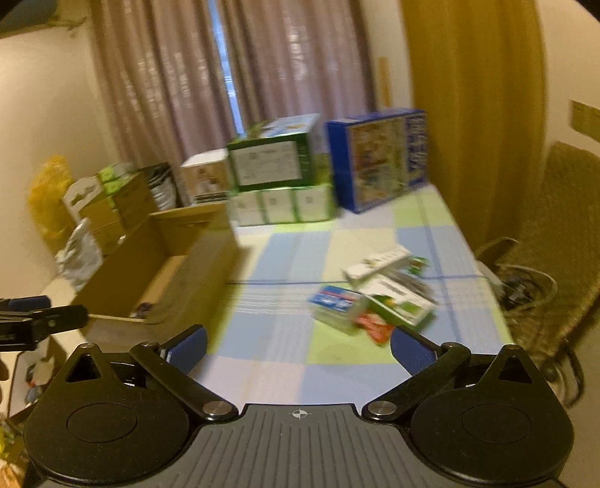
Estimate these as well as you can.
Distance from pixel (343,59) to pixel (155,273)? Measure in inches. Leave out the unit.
57

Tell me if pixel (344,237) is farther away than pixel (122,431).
Yes.

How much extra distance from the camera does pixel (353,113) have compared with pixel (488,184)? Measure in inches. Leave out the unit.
27

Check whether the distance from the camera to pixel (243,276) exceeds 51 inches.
No.

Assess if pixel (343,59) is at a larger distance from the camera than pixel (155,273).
Yes.

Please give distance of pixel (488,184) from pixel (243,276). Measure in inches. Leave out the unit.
33

